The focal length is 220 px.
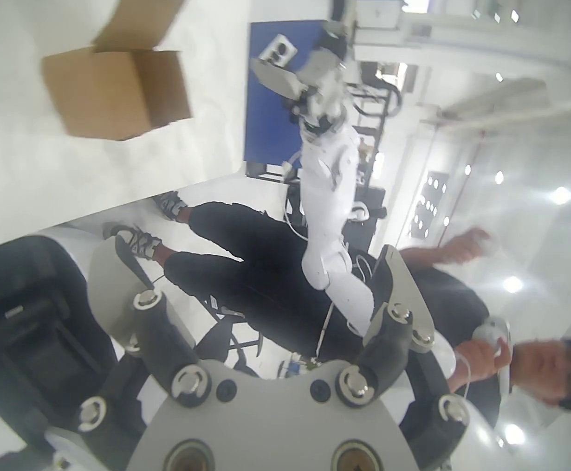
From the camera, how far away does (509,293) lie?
176.33 inches

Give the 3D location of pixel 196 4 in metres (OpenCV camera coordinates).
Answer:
(-0.152, -0.396, 0.348)

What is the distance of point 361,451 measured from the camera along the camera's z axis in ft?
0.162

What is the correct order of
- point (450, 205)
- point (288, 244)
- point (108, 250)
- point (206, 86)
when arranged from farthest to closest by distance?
point (450, 205) → point (288, 244) → point (206, 86) → point (108, 250)

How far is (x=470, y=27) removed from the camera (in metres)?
3.774

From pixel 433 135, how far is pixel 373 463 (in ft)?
26.425

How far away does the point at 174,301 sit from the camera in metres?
1.534

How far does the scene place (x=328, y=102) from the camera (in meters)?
0.306

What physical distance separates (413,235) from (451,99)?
382.6cm

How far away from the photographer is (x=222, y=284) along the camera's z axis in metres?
0.793

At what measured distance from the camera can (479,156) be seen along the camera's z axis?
19.441 ft

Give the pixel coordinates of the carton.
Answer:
(119, 93)

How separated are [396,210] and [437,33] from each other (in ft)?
14.301

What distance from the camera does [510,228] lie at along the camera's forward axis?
4.715 m

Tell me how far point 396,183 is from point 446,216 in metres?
1.677

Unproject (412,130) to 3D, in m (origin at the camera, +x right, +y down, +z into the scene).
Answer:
(3.632, -2.999, 6.343)

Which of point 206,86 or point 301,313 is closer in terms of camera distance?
point 206,86

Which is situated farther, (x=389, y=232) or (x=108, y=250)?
(x=389, y=232)
